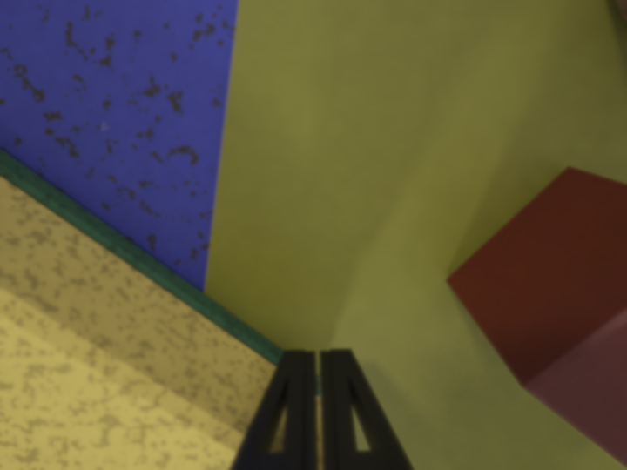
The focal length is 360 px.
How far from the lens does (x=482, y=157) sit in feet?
0.246

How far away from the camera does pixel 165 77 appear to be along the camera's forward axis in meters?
0.070

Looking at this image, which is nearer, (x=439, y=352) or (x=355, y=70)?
(x=355, y=70)

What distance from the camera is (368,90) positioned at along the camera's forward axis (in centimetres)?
7.0

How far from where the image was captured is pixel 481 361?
0.095m

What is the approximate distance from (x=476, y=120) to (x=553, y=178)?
0.022 meters

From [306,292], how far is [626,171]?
0.240ft

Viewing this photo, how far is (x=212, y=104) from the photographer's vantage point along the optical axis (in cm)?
7.2

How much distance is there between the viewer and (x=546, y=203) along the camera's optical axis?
73 millimetres

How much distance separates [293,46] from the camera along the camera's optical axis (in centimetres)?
6.7

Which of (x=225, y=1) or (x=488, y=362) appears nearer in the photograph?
(x=225, y=1)

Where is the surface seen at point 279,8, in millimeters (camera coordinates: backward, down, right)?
(-64, -40, -6)

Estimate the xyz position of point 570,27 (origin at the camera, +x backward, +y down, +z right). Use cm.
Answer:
(-6.6, -3.8, 4.7)

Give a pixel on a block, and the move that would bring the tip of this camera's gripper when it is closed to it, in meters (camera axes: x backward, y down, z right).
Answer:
[561, 302], offset (0.018, -0.015, 0.038)

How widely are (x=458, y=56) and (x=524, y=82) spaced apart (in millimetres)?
14

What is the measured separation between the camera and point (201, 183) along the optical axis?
0.255ft

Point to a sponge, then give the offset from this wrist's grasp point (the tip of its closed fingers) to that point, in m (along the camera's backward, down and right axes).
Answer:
(114, 348), offset (0.018, -0.008, -0.032)

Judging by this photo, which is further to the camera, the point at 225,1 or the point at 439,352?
the point at 439,352

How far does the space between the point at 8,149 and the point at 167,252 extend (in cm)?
3.7
